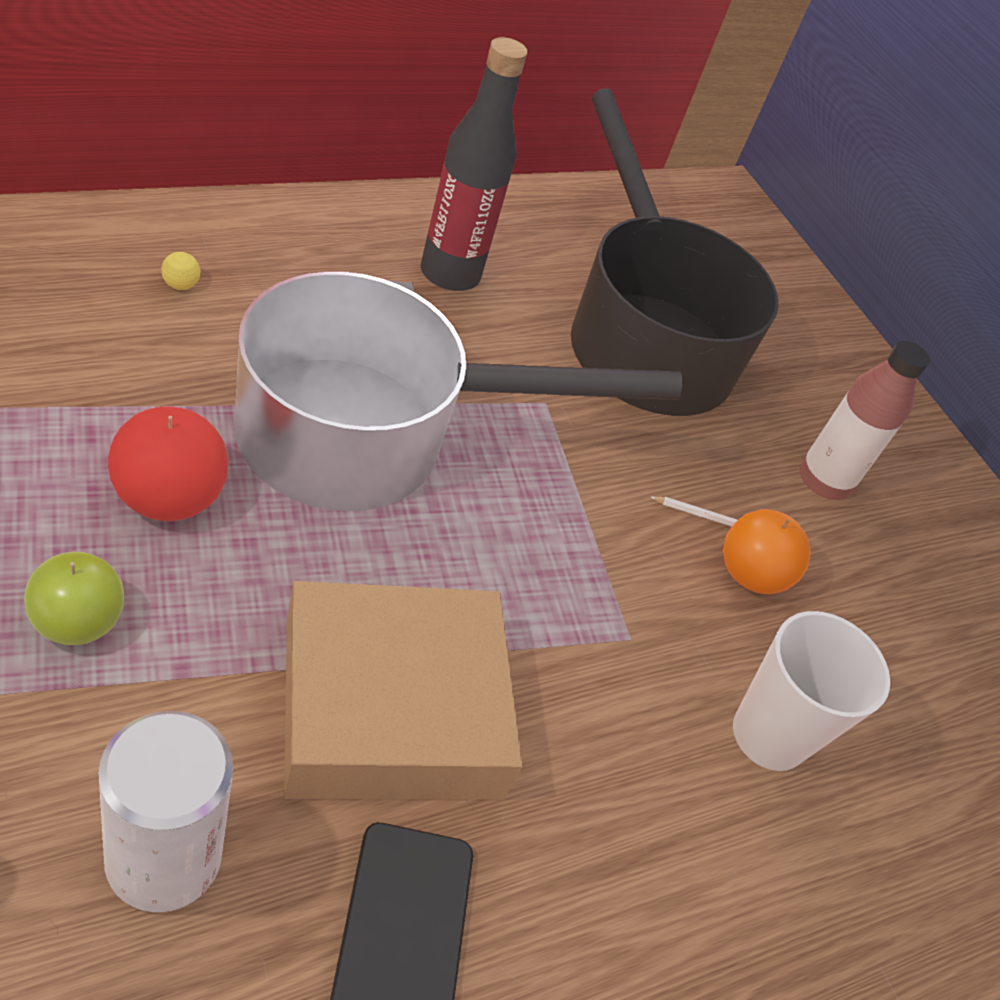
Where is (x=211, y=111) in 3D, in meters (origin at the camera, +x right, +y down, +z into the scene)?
(-0.306, -0.412, 1.191)

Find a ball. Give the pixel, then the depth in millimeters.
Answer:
(180, 270), 951 millimeters

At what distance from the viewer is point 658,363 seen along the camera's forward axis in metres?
0.976

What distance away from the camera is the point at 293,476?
0.837m

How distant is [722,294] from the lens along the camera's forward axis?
108.8cm

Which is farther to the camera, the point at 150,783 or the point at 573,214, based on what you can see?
the point at 573,214

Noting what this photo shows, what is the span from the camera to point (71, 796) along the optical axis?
0.674m

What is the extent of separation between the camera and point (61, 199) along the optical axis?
3.324 feet

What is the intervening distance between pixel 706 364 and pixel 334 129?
0.556 meters

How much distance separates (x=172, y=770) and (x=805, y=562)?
0.516 m

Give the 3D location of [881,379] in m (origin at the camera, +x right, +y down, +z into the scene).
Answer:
(0.311, -0.098, 0.917)

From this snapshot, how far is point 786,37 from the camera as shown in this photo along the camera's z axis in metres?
3.386

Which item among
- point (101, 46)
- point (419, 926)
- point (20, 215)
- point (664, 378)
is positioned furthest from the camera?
point (101, 46)

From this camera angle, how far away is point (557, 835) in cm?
73.4

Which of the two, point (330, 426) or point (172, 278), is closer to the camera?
point (330, 426)

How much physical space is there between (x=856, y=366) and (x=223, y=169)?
71.8cm

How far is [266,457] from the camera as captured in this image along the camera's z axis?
0.840 metres

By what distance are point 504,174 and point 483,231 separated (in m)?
0.060
